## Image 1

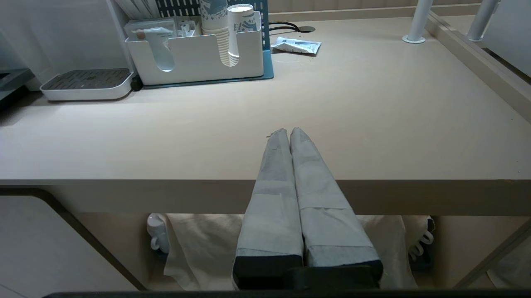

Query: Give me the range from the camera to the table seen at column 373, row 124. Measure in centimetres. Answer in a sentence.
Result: The table seen at column 373, row 124 sits about 47.5 cm away.
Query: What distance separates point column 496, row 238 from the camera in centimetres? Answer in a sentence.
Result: It's roughly 52.1 cm from the lens.
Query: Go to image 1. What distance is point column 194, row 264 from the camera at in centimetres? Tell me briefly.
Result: 78.4 cm from the camera.
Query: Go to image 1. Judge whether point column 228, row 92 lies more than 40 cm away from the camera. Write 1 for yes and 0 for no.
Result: 1
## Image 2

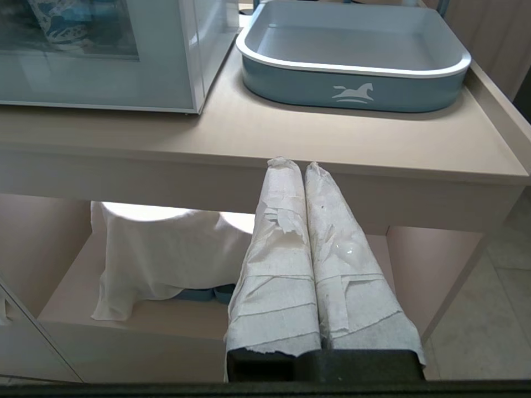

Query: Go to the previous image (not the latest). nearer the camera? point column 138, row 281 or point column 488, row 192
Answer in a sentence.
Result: Point column 488, row 192 is nearer the lens.
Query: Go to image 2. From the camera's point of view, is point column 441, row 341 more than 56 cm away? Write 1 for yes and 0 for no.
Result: 1
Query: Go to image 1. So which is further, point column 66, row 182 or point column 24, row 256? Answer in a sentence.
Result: I think point column 24, row 256.
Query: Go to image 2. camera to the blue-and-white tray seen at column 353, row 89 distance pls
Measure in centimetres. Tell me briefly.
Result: About 49.1 cm from the camera.
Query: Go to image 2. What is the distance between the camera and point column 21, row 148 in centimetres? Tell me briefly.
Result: About 45.5 cm.
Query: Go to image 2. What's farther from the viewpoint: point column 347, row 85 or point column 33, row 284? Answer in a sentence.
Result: Point column 33, row 284 is more distant.
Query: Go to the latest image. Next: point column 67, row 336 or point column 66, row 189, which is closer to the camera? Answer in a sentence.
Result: Point column 66, row 189 is nearer.
